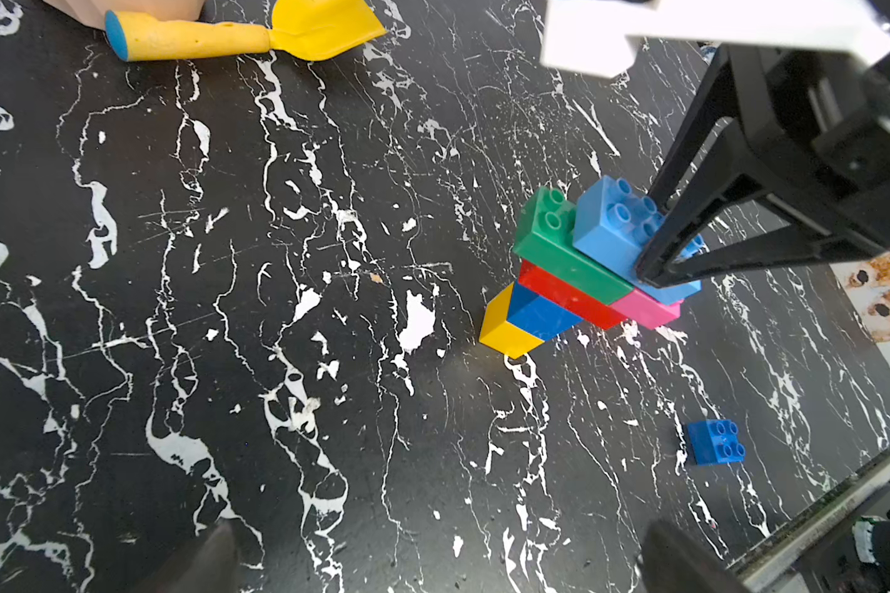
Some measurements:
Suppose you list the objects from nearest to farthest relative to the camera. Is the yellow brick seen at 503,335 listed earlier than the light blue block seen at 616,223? No
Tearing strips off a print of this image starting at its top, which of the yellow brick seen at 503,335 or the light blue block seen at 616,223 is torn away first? The light blue block
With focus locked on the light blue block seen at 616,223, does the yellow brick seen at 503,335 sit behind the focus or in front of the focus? Behind the focus
